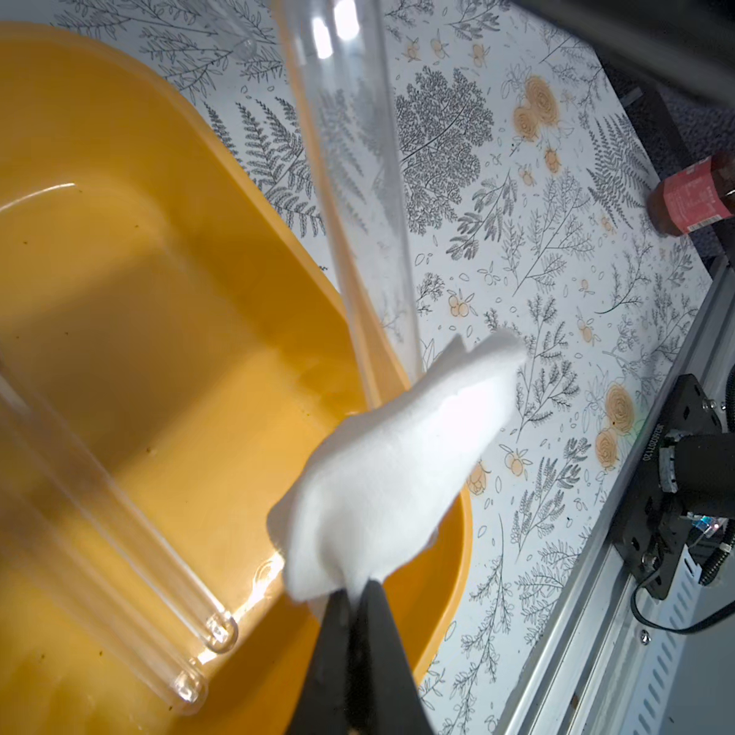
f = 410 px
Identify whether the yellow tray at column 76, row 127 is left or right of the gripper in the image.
left
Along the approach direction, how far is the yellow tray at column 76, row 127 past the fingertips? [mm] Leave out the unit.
114
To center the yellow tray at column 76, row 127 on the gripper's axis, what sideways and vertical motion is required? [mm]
103 to the left and 93 up
